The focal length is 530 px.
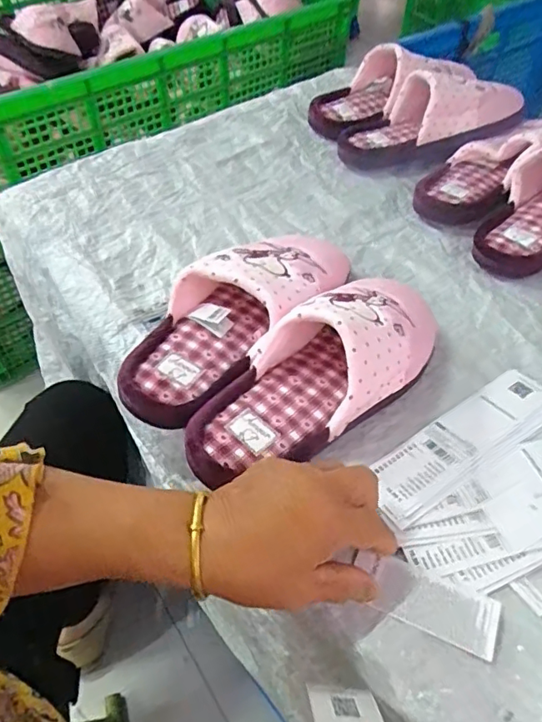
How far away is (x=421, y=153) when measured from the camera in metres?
0.67

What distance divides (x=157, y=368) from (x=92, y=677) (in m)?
0.59

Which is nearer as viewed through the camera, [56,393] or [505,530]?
[505,530]

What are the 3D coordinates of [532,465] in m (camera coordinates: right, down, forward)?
(0.201, 0.081, 0.408)

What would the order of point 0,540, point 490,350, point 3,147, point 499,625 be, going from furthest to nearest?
point 3,147 → point 490,350 → point 499,625 → point 0,540

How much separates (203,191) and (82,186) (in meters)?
0.14

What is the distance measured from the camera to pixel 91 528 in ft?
0.96

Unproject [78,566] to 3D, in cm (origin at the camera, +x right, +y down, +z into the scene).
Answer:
(-10.6, 11.3, 29.2)

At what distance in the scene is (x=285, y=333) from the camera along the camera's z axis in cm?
41.8

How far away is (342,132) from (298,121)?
8.3 centimetres

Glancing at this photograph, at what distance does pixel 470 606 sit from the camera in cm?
34.6

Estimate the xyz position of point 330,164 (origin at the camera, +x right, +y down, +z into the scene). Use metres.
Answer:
(0.078, -0.256, 0.691)

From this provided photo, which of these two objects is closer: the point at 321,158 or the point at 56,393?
the point at 56,393

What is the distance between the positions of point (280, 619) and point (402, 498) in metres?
0.14

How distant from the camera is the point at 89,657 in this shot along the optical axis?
0.75m

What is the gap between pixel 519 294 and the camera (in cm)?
55.0

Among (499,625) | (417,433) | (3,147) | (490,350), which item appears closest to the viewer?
(499,625)

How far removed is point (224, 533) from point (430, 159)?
548mm

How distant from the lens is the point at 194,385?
1.391ft

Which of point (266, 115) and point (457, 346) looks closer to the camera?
point (457, 346)

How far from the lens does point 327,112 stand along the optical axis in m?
0.73

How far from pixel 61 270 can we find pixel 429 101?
483 mm

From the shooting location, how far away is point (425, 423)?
441 mm
